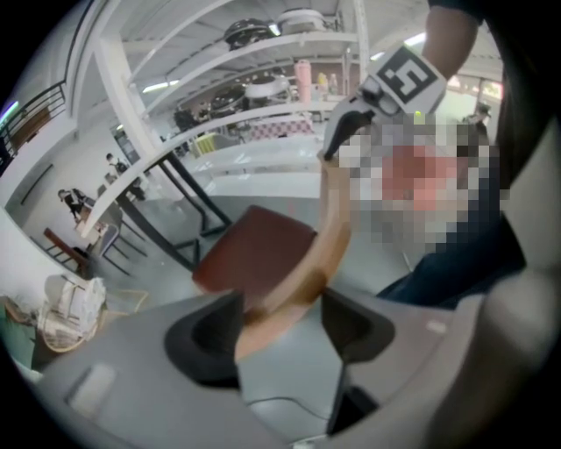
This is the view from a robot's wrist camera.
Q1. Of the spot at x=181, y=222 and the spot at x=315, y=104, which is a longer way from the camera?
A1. The spot at x=181, y=222

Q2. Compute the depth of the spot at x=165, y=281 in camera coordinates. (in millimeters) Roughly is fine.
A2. 834 millimeters

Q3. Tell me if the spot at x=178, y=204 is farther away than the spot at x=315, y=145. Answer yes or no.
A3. Yes

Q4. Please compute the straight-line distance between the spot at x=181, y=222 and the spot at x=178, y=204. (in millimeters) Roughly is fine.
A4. 424 millimeters

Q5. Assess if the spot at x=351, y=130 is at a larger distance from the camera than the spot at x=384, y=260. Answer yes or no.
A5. No

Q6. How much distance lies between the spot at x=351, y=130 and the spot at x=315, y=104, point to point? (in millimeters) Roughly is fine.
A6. 715 millimeters

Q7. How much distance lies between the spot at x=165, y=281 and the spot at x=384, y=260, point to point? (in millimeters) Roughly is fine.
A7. 1658 millimeters

